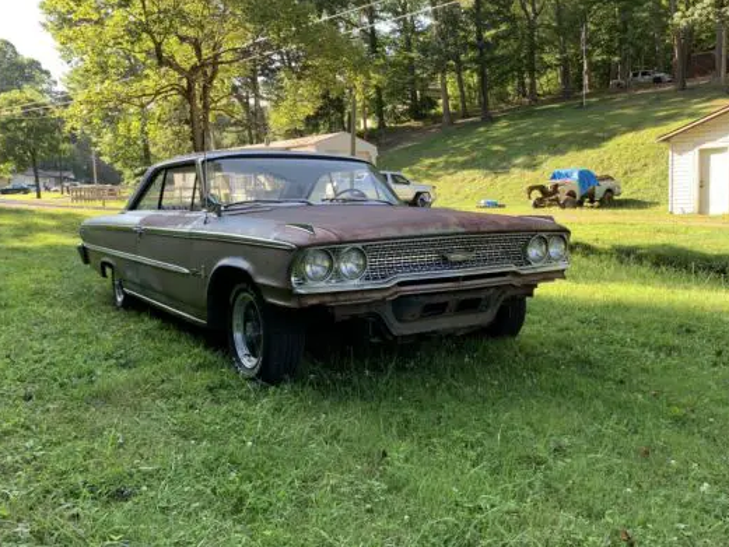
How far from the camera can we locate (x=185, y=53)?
67.5 feet

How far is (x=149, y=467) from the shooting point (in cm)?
301

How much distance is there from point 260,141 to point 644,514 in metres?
46.4

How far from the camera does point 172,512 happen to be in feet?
8.62

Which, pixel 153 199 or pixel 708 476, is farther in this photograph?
pixel 153 199

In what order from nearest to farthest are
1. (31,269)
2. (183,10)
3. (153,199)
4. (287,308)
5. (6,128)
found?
(287,308) < (153,199) < (31,269) < (183,10) < (6,128)

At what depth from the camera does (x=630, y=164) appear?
28.9 m

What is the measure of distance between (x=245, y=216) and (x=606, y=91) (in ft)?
159

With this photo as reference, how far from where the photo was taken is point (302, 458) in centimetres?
311

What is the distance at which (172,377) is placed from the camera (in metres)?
4.38

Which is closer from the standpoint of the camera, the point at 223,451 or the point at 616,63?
the point at 223,451

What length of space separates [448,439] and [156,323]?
3642mm

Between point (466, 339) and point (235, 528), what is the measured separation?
2986mm

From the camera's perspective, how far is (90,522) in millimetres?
2543

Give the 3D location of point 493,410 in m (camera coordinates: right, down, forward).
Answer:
(0.73, 0.78, 3.67)

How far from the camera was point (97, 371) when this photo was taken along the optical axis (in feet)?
14.8

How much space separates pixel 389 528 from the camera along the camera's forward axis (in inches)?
99.0

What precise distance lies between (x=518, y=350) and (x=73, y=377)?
10.5 ft

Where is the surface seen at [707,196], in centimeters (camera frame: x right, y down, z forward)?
(1207, -271, 2238)

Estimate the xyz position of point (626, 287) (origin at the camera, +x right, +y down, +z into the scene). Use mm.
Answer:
(3437, 182, 8398)

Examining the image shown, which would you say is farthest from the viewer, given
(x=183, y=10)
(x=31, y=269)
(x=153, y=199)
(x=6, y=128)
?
(x=6, y=128)

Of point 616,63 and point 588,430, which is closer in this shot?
point 588,430

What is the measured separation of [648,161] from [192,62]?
65.4 ft
